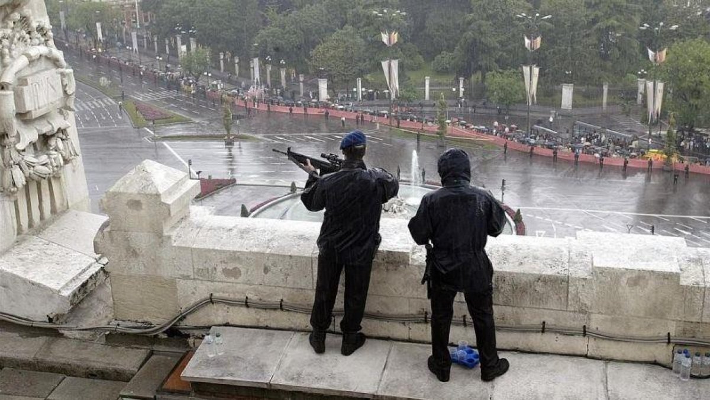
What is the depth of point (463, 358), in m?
6.797
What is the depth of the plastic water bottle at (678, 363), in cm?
659.8
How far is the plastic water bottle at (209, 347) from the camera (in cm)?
718.8
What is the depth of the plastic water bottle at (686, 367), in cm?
649.2
